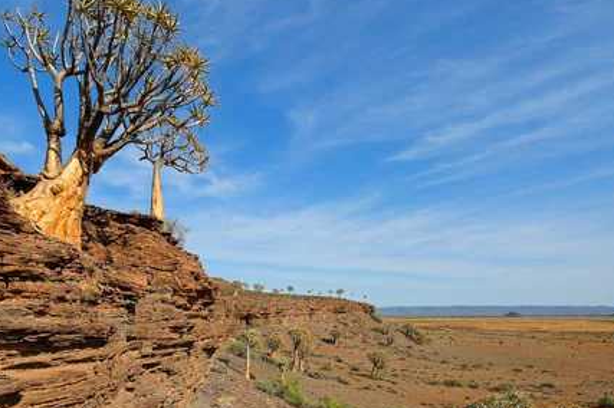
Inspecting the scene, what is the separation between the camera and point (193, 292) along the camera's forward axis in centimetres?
1407

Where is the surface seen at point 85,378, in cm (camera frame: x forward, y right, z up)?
(822, -423, -333)

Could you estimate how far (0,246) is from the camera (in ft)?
22.7

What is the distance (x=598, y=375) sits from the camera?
177 feet

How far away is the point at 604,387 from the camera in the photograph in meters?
46.9

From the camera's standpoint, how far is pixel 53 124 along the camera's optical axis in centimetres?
1065

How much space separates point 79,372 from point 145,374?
3.62 metres

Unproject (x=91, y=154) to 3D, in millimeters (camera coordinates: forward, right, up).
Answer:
(10983, -5477, 1250)

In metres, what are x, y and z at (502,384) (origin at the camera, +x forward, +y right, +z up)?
(46.96, 20.12, -18.72)

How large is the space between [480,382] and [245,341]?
2555 centimetres

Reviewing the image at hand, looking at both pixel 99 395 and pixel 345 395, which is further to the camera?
pixel 345 395

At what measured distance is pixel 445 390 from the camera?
43.0 metres

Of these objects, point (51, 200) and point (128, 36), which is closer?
point (51, 200)

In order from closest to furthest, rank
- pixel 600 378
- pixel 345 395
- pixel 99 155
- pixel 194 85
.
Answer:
pixel 99 155, pixel 194 85, pixel 345 395, pixel 600 378

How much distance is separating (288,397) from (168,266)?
13451 millimetres

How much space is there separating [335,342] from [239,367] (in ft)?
112

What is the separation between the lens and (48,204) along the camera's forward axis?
9.31 m

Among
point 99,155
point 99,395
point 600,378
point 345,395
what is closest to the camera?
point 99,395

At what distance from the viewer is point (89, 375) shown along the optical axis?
835 centimetres

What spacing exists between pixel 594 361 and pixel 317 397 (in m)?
55.1

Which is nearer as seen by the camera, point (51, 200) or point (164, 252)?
point (51, 200)

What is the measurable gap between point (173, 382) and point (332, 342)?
5140cm

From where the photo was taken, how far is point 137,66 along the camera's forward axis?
11.7 metres
